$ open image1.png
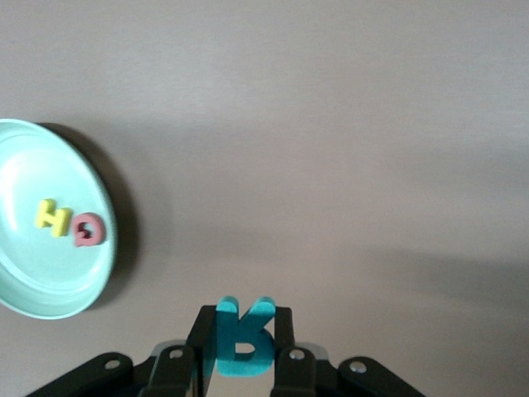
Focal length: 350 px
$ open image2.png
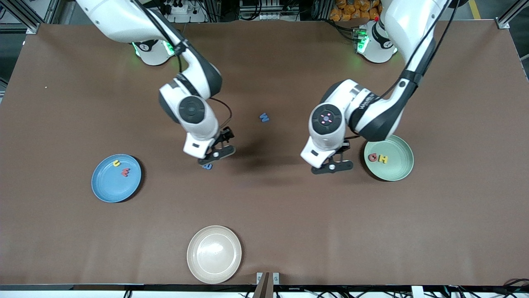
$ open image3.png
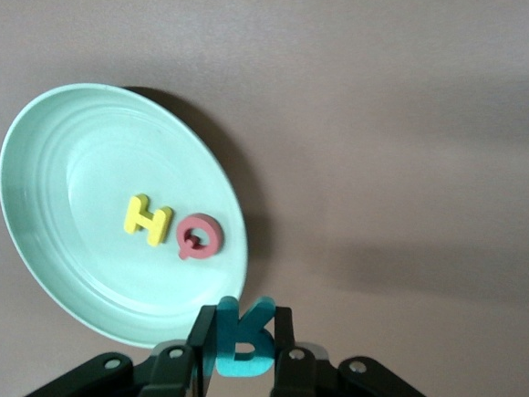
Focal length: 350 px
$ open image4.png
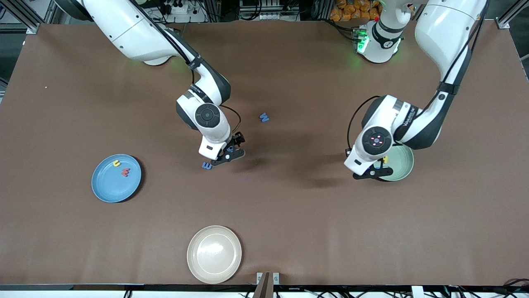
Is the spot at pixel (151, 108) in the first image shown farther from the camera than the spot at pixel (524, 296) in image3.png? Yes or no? Yes.
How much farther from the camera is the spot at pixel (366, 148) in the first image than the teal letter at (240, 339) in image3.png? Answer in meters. 0.12 m.
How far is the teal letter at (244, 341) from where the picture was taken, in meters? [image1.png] Approx. 0.14 m.
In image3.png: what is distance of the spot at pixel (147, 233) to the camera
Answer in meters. Approx. 0.27 m.
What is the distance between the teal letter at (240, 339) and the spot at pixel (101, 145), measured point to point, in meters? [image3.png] Approx. 0.18 m.
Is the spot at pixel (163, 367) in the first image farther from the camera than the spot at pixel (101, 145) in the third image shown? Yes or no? No.
